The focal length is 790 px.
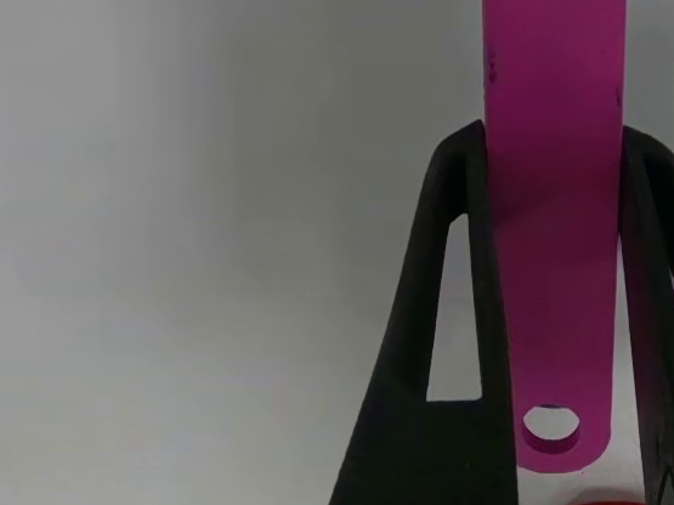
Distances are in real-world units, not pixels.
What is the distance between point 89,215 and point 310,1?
62mm

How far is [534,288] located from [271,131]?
6.4cm

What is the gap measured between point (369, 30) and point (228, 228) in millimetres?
48

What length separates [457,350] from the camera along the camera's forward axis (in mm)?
159

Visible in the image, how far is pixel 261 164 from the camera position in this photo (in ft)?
0.516

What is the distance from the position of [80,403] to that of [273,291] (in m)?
0.050

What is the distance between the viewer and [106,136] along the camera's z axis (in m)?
0.163

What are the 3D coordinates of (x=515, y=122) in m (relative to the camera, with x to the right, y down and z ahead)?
(0.025, -0.018, 0.106)

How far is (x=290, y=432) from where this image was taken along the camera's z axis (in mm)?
173

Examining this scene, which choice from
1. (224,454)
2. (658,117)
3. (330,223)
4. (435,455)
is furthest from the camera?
(224,454)

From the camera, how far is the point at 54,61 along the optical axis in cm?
16.1

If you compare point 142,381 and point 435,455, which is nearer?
point 435,455

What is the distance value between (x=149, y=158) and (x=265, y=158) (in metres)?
0.023

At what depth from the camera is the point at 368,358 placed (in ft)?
0.539

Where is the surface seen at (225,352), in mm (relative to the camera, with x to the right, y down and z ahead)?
(-22, 20, 171)

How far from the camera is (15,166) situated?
16.9 centimetres

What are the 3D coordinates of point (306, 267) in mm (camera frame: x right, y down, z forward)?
(-5, 3, 162)

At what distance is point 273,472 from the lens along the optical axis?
0.581 ft

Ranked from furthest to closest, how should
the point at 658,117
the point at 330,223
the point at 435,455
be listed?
the point at 330,223 > the point at 658,117 > the point at 435,455

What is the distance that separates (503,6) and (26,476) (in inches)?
5.87

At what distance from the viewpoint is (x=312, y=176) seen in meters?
0.156

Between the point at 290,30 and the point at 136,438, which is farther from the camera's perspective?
the point at 136,438

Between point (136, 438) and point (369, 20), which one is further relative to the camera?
point (136, 438)
